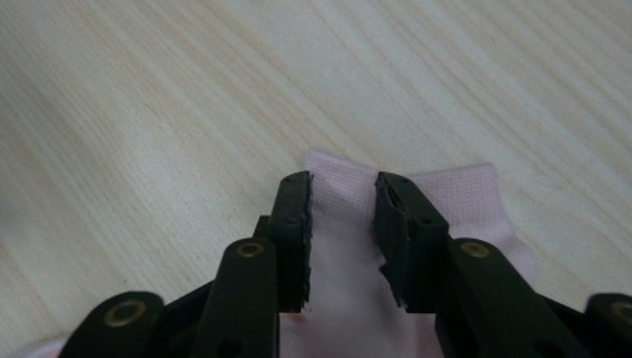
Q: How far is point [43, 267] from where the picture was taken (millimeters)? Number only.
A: 116
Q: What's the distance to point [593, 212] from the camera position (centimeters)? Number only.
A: 11.0
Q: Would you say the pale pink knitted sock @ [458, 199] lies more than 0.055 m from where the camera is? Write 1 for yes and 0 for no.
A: 1
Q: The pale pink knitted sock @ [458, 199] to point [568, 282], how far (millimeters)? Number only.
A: 46
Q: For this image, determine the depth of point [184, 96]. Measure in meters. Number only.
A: 0.121
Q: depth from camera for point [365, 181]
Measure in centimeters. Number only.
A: 9.8
